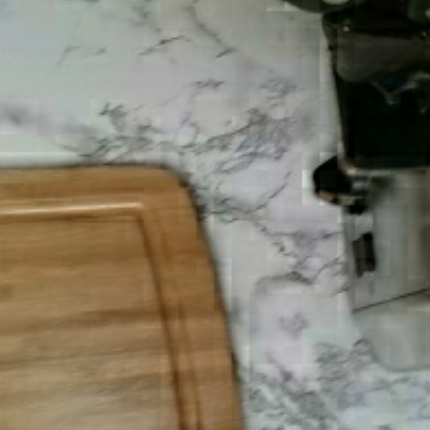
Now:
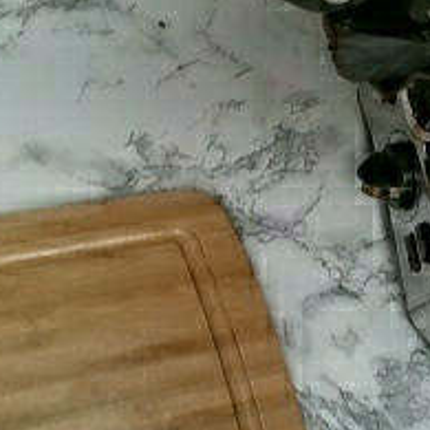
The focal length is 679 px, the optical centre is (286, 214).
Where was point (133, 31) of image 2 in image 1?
[119, 1]
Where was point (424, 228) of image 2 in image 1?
[366, 238]
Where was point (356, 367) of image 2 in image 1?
[299, 349]
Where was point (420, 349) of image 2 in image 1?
[364, 339]
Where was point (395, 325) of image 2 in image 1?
[342, 315]
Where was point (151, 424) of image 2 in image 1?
[93, 382]
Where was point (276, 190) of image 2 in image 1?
[244, 173]
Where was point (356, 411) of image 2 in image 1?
[293, 390]
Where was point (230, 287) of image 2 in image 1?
[183, 264]
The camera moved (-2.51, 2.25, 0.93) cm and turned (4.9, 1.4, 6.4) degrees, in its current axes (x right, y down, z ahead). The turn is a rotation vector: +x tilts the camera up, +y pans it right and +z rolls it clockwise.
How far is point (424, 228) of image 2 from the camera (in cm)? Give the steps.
Same point in image 1: (366, 238)
Lens distortion: small
Without the rotation = (366, 238) rotated by (-4.9, -1.4, -6.4) degrees = (355, 288)
Parallax in x = 355 - 424 = -69 px
Pixels from centre = 355 - 286 = 69 px
Depth = (focal length * move right - pixels from centre * move ahead) / parallax = (679 * (-2.51) - 69 * 0.93) / (-69) = (-1704.29 - 64.17) / (-69) = -1768.46 / (-69) = 25.6 cm
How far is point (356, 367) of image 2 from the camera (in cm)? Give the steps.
Same point in image 1: (299, 349)
Lens distortion: small
Without the rotation = (299, 349) rotated by (-4.9, -1.4, -6.4) degrees = (301, 409)
Parallax in x = 301 - 356 = -55 px
Pixels from centre = 301 - 286 = 15 px
Depth = (focal length * move right - pixels from centre * move ahead) / parallax = (679 * (-2.51) - 15 * 0.93) / (-55) = (-1704.29 - 13.95) / (-55) = -1718.24 / (-55) = 31.2 cm
